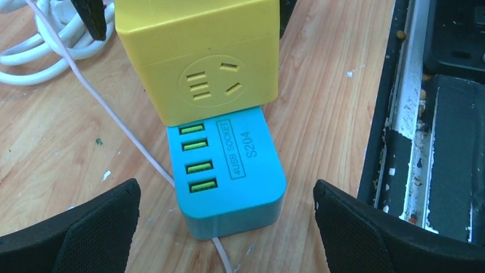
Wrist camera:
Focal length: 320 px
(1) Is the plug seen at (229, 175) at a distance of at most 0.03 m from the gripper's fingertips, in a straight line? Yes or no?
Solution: yes
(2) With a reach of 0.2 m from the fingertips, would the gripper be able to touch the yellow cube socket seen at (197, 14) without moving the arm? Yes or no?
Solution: yes
